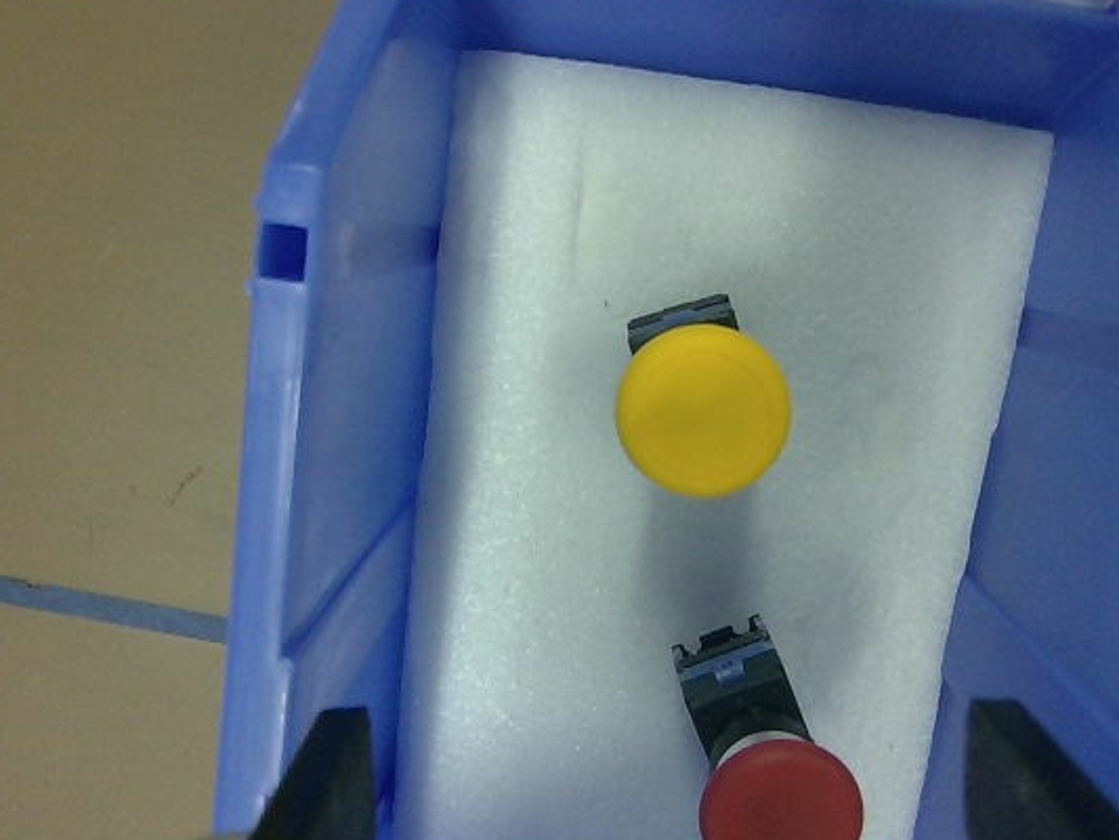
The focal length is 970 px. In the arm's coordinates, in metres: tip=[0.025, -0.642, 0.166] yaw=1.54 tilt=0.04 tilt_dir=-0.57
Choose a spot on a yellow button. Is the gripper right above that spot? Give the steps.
Yellow button: at (702, 395)
Spot straight below the gripper: (638, 518)
Offset right in the image ≈ 0.013 m
Offset up in the image ≈ 0.046 m
Image right, in the arm's axes = (cos(yaw), sin(yaw)) = (cos(1.54), sin(1.54)) = (0.031, 1.000)
Image up, in the arm's axes = (-sin(yaw), cos(yaw)) = (-1.000, 0.031)
Move = offset right × image right + offset up × image up = 0.013 × (0.031, 1.000) + 0.046 × (-1.000, 0.031) = (-0.046, 0.014) m
Target = tip + move = (0.025, -0.642) + (-0.046, 0.014) = (-0.021, -0.628) m
Distance to move = √((-0.046)² + 0.014²) = 0.048 m
Lined up (within 0.02 m)? 0.048 ≥ 0.02, so no
